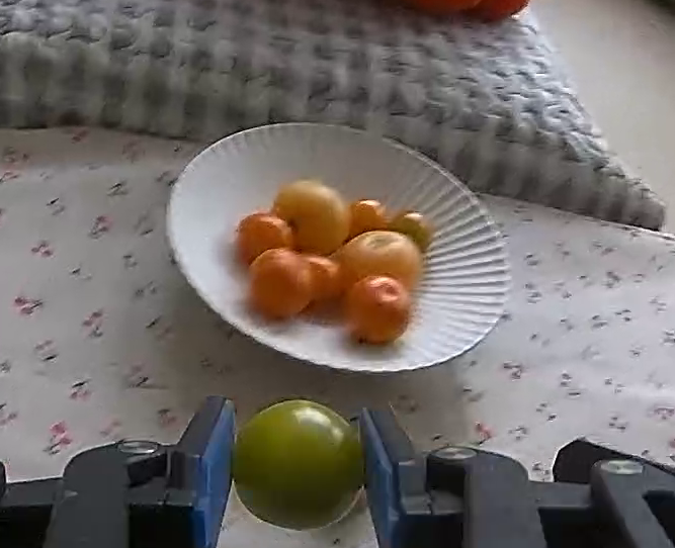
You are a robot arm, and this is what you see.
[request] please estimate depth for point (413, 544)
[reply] 100 mm.
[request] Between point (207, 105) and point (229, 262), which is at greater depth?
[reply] Point (207, 105).
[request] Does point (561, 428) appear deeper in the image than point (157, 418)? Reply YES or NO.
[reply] YES.
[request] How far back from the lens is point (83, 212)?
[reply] 468 mm.
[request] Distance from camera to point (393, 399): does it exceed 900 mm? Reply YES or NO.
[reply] NO.
